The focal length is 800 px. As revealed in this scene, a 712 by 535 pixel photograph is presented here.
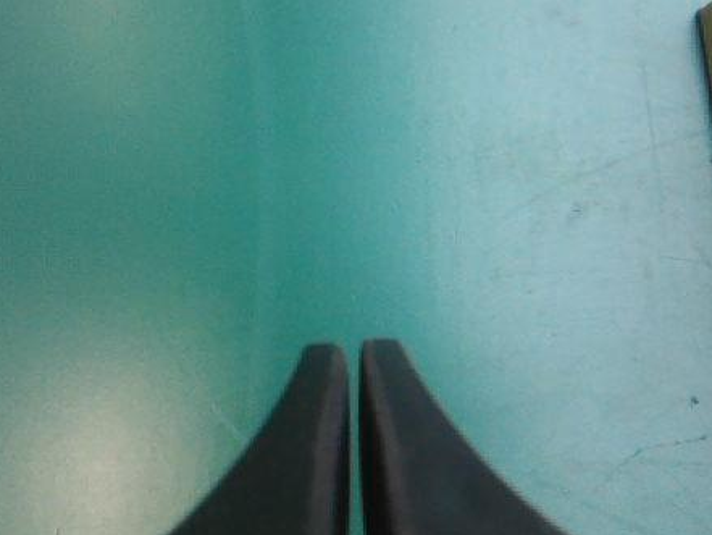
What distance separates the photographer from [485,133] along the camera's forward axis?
12.38 inches

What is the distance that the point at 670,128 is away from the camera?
0.312 meters

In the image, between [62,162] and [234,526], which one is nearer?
[234,526]

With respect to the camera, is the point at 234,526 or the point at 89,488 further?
the point at 89,488

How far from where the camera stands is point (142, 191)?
0.310 meters

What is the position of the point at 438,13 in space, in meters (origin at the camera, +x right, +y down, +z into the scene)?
(0.034, -0.104, 0.319)

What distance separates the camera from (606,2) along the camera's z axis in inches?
12.49

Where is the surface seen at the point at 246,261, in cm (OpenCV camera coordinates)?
(-4.3, -0.3, 31.2)

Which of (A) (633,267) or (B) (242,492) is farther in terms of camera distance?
(A) (633,267)

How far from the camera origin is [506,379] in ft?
1.016

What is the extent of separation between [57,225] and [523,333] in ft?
0.603

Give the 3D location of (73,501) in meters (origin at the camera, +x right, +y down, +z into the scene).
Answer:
(-0.102, 0.084, 0.298)

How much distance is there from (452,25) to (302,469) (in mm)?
267

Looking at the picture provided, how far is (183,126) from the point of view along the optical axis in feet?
1.029

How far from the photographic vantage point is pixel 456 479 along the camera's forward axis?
8.2 cm

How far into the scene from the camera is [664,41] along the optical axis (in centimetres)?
31.5

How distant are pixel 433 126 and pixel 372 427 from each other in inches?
9.24

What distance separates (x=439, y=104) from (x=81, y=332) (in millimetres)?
164

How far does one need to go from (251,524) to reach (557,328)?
0.823ft

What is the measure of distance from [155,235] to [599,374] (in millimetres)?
177

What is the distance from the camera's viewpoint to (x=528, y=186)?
0.312 meters
